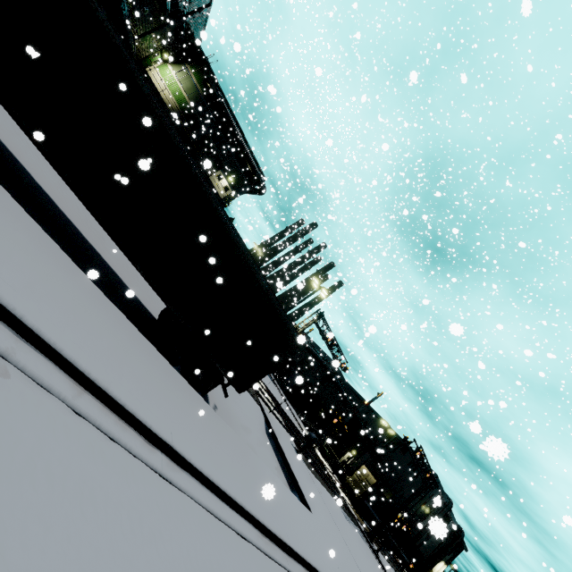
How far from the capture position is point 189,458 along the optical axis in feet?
17.7

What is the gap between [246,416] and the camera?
47.7ft

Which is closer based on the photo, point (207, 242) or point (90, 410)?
point (90, 410)

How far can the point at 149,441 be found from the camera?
16.2 feet

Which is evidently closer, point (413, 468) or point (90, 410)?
point (90, 410)

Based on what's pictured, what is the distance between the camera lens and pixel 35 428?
127 inches

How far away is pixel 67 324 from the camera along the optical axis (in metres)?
4.51

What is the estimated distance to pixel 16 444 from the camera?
9.63ft

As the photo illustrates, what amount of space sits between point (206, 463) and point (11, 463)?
3795mm

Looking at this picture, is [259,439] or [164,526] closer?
[164,526]

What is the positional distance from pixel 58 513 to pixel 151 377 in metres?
3.29

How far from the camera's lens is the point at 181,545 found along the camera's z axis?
13.8 feet

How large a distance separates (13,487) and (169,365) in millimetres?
4898

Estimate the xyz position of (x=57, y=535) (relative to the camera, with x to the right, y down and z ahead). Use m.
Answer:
(-2.20, 2.40, 2.75)

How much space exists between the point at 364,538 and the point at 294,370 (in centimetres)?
3089

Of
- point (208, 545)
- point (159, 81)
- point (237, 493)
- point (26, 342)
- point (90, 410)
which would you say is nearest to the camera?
point (26, 342)

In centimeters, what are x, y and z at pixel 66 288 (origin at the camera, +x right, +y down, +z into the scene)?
(-398, 4, 519)

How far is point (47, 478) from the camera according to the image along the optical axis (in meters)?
3.01

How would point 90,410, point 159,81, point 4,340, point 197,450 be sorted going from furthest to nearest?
point 159,81
point 197,450
point 90,410
point 4,340

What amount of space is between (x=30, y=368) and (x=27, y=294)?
45.9 inches

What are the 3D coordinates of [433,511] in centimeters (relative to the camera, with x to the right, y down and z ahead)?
(3265, 4981, 6312)

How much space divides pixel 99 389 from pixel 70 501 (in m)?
1.57

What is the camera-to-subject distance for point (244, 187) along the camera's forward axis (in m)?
38.5
